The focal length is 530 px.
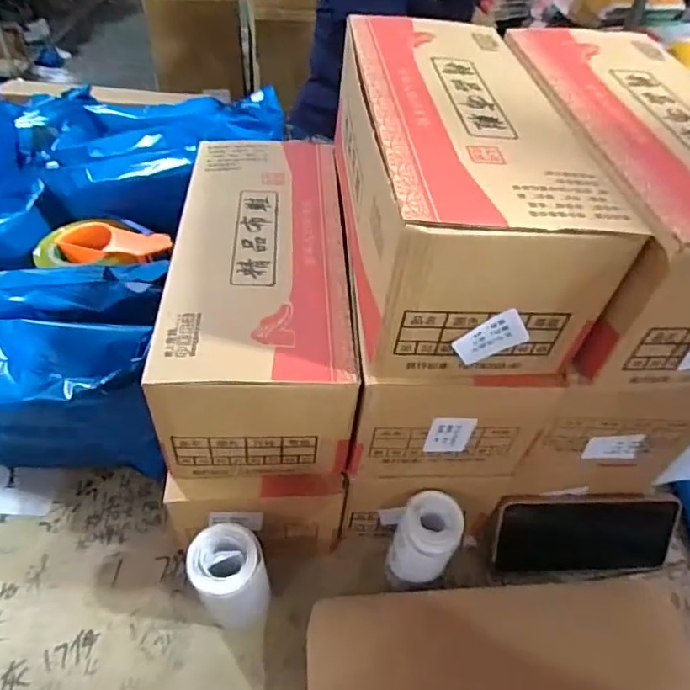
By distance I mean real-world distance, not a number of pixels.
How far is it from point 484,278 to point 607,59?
268 millimetres

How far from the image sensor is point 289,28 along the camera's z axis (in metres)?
1.93

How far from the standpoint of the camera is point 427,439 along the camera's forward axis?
366 mm

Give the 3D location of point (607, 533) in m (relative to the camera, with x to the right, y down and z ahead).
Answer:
(0.234, 0.167, 0.475)

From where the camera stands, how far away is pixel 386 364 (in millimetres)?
316

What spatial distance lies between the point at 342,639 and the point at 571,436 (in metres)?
0.22

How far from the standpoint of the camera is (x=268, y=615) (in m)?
0.43

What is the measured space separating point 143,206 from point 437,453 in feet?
1.77

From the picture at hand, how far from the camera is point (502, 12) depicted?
7.453ft

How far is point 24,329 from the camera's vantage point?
1.625 feet

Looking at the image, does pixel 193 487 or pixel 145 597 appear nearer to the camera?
pixel 193 487

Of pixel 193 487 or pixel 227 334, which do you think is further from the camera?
pixel 193 487

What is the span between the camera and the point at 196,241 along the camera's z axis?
0.40m

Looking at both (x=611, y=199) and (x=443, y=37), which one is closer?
(x=611, y=199)

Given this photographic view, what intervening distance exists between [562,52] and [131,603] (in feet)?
1.81

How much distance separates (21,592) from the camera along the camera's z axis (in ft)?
1.40

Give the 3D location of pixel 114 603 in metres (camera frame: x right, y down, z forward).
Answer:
(-0.183, 0.205, 0.423)

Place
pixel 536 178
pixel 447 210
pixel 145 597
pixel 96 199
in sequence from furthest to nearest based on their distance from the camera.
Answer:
pixel 96 199 → pixel 145 597 → pixel 536 178 → pixel 447 210

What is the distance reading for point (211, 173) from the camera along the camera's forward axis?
0.47 m

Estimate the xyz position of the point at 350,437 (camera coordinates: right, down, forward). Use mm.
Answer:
(4, 65, 371)

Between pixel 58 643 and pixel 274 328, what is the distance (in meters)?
0.30

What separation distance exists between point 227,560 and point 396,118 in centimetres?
31.0

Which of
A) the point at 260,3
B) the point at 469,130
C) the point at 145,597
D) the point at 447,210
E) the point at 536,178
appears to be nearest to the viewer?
the point at 447,210
